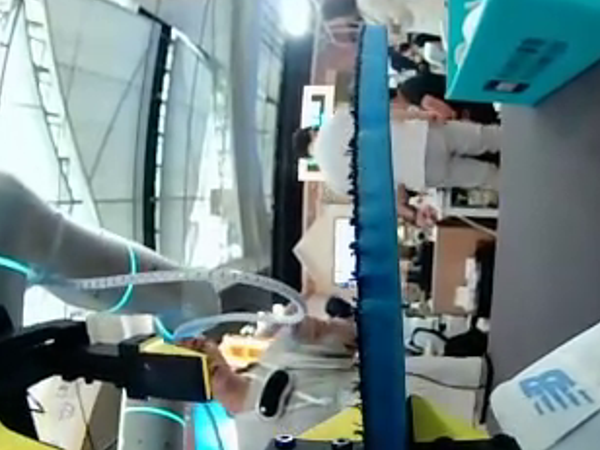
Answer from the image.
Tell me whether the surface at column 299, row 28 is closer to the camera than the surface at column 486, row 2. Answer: No.
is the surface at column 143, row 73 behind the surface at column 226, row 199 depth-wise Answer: No.
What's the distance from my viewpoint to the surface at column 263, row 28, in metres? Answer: 6.39 m.
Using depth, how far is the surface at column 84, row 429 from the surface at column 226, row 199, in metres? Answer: 4.51 m.
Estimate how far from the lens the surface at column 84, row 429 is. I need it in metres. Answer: 4.42 m.
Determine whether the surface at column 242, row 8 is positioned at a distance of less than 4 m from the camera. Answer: No.
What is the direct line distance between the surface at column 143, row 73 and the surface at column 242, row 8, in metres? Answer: 1.84 m.
